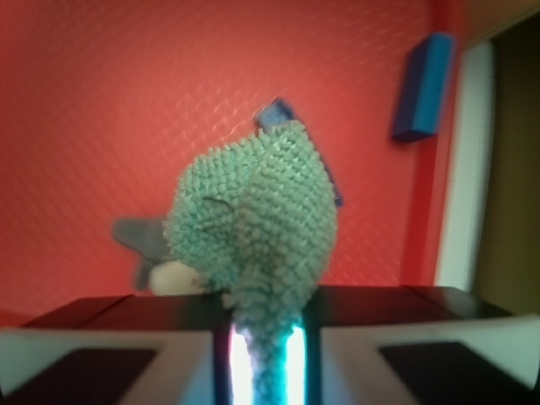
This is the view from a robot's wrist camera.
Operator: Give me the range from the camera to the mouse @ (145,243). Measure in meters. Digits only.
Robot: 0.186
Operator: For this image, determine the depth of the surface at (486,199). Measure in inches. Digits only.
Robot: 8.8
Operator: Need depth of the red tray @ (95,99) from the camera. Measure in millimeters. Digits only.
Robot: 182
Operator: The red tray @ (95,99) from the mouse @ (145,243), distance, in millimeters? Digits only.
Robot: 102
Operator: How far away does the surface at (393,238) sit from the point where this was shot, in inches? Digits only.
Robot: 8.6
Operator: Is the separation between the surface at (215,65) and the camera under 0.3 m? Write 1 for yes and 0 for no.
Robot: 1
